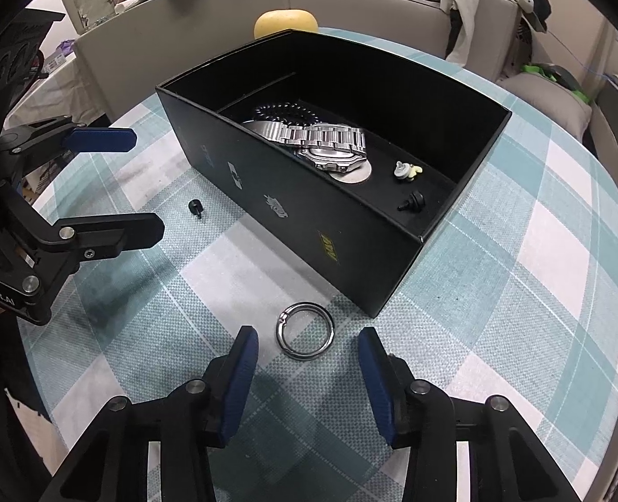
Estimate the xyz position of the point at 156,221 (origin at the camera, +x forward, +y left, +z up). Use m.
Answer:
(0.111, 0.070, 0.014)

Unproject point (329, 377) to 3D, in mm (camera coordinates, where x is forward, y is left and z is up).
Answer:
(118, -9, -58)

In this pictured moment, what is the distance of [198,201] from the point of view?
164 mm

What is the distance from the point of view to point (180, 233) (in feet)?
0.528

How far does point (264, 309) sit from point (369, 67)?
0.543ft

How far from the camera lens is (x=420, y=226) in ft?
0.504

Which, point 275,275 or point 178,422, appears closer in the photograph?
point 178,422

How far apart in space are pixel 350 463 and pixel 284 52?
27.0 cm

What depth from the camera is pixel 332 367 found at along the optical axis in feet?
0.394

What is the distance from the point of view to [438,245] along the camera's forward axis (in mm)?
149

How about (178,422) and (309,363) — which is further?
(309,363)

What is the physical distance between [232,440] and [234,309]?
67mm

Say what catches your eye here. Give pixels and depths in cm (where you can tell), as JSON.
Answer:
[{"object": "checked tablecloth", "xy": [523, 310], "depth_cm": 12.6}, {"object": "steel watch", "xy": [323, 142], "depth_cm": 16.5}, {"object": "silver ring", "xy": [304, 331]}]

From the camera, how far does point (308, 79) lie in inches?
7.75

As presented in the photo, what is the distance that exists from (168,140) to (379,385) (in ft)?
0.813

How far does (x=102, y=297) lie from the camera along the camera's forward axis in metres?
0.141

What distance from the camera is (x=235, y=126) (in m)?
0.096
